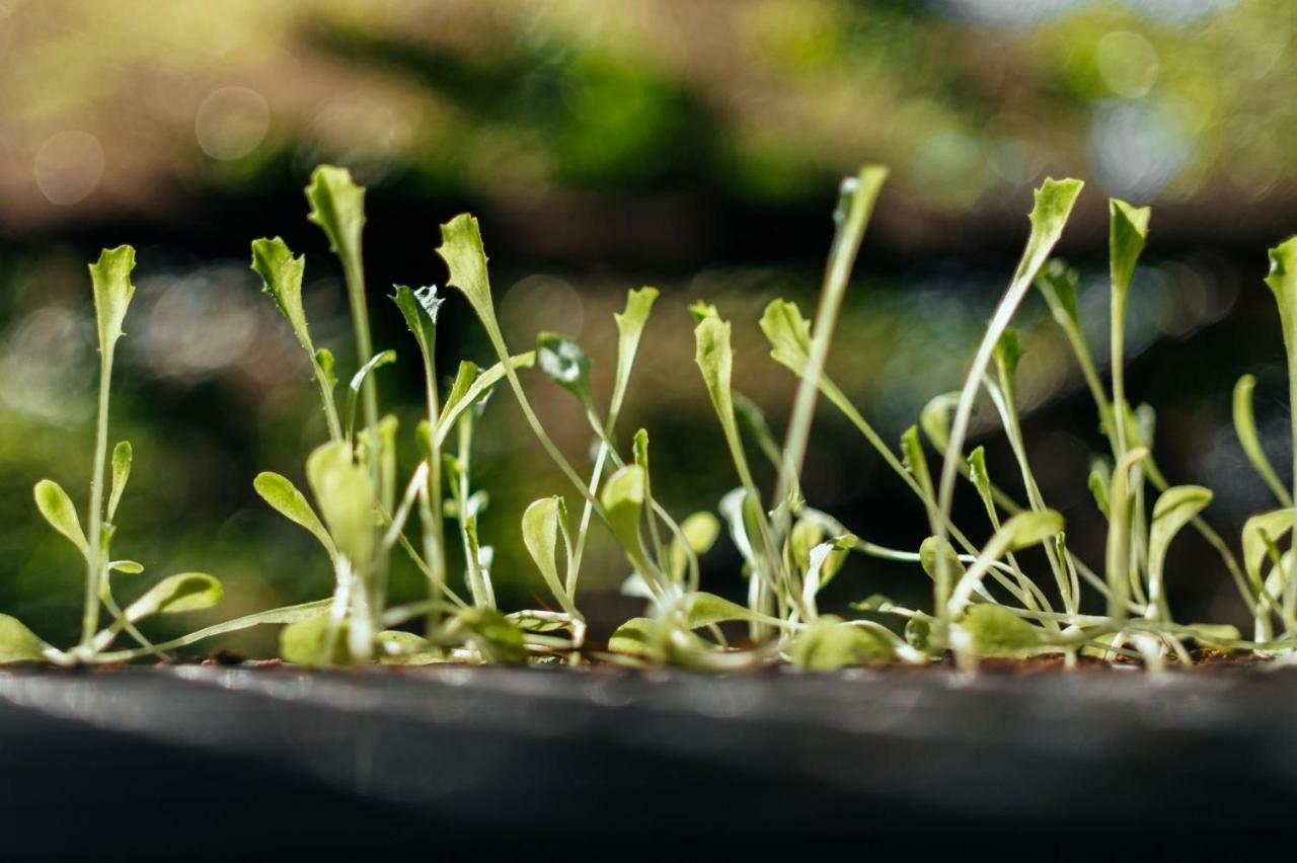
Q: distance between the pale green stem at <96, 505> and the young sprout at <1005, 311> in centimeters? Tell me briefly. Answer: ~11.5 centimeters
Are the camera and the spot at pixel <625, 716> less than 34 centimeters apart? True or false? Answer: true
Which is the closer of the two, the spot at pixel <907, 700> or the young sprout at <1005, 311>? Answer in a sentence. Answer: The closer one is the spot at pixel <907, 700>.
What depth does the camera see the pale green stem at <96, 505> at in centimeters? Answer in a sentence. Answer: The depth is 20.5 centimeters.
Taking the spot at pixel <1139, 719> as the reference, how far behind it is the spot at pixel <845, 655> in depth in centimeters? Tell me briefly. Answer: About 2.6 centimeters.
